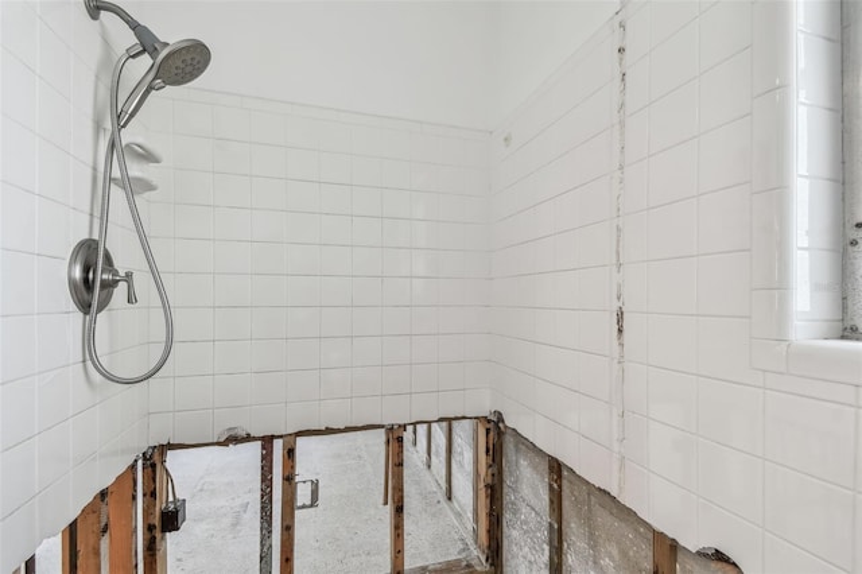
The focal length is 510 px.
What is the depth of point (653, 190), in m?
0.994
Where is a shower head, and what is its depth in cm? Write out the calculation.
Position in the image: (167, 72)
Edge pixels: (120, 112), (202, 42)
Size in the image = sqrt((202 - 120)^2 + (112 - 42)^2) = 108 px
Real size: about 22.6 cm
Distance from the camera = focal length * real size / size in the image = 510 * 22.6 / 108 = 106.7 cm
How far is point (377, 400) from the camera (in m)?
1.554
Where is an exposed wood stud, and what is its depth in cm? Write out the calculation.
Position in the image: (482, 485)
Edge pixels: (484, 418), (484, 559)
Size in the image = 559 - 418 = 141 px
Real size: about 46.2 cm
Distance from the camera = focal length * real size / size in the image = 510 * 46.2 / 141 = 167.1 cm
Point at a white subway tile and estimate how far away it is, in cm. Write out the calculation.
Position in the image: (810, 515)
Edge pixels: (765, 474), (851, 553)
Size in the image = sqrt((851 - 765)^2 + (553 - 474)^2) = 117 px
Real size: about 16.8 cm
Distance from the camera = focal length * real size / size in the image = 510 * 16.8 / 117 = 73.2 cm
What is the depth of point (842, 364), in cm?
70.3
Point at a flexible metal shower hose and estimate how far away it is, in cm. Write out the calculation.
Position in the image: (142, 236)
Edge pixels: (123, 53), (131, 381)
Size in the image = sqrt((131 - 123)^2 + (381 - 53)^2) = 328 px
Real size: about 67.7 cm
Distance from the camera = focal length * real size / size in the image = 510 * 67.7 / 328 = 105.3 cm
